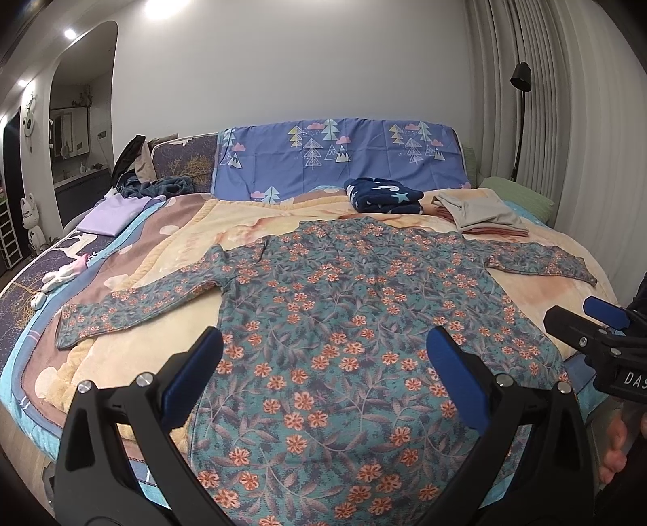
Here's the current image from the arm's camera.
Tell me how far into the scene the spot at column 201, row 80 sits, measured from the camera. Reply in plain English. Maybe 119.9 centimeters.
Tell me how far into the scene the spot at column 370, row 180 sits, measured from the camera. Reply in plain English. Maybe 95.4 centimeters.
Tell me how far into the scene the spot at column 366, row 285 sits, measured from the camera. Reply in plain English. Maybe 37.0 centimeters.
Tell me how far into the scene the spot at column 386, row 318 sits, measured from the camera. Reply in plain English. Maybe 31.1 centimeters.
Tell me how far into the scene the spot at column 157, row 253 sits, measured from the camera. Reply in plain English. Maybe 53.5 centimeters.
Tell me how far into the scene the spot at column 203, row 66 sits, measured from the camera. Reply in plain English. Maybe 115.8 centimeters.
